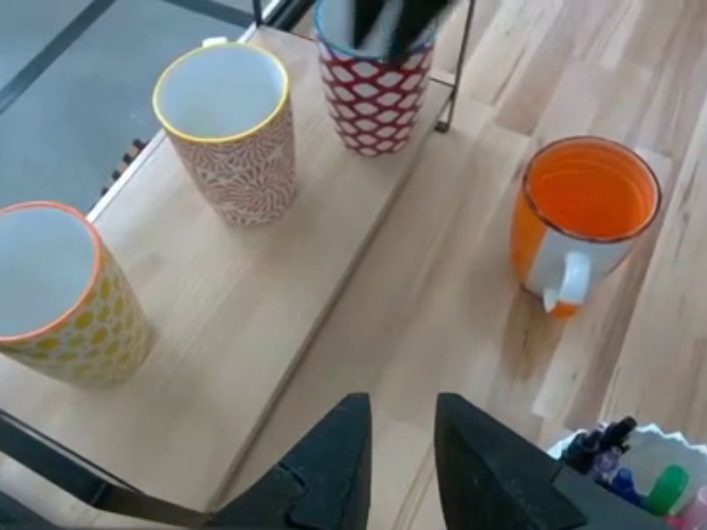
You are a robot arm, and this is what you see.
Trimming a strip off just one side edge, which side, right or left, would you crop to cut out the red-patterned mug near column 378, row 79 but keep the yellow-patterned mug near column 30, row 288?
Right.
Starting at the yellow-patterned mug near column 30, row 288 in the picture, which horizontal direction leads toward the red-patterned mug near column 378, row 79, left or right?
Right.
